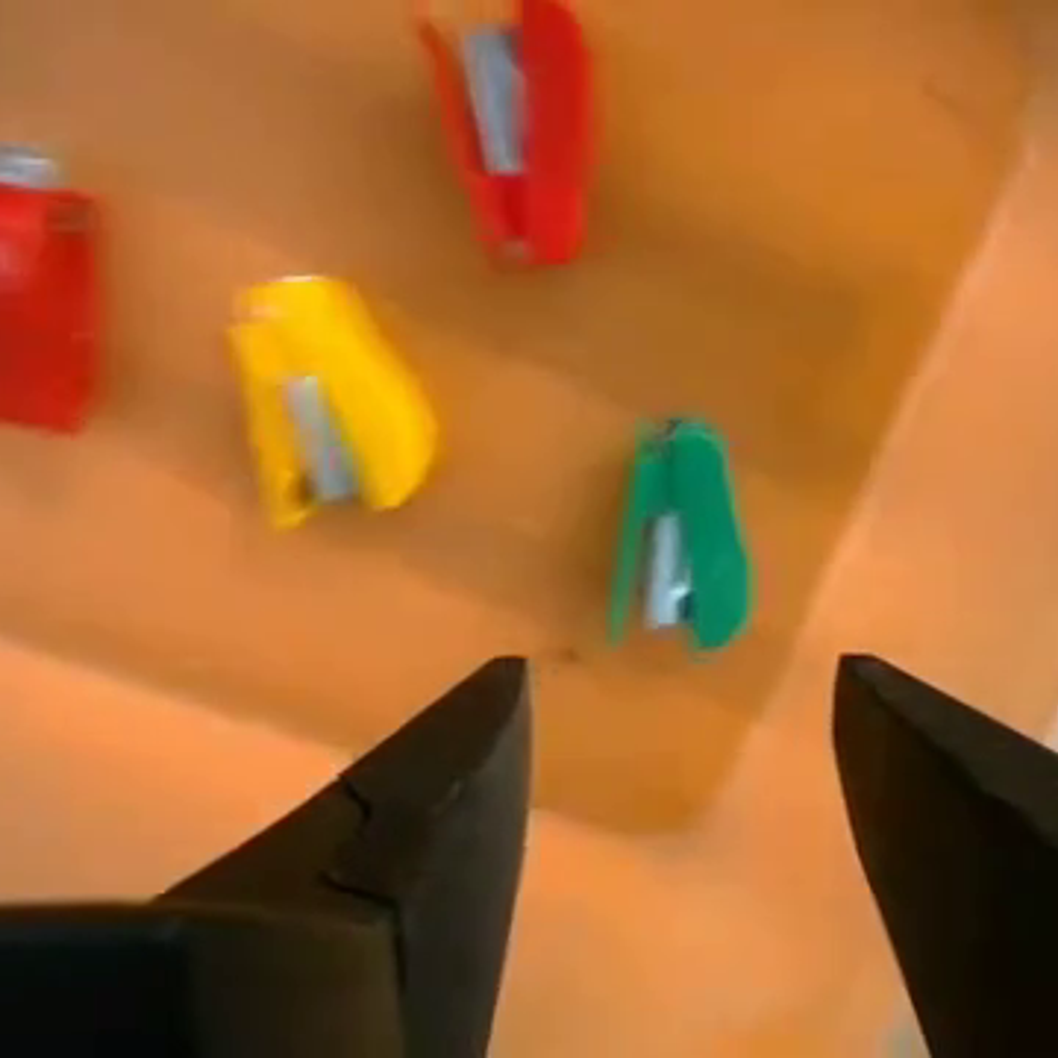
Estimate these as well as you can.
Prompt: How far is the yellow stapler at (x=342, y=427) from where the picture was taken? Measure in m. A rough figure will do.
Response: Around 0.15m.

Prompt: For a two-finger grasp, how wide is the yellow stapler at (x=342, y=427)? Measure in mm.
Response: Around 27mm.

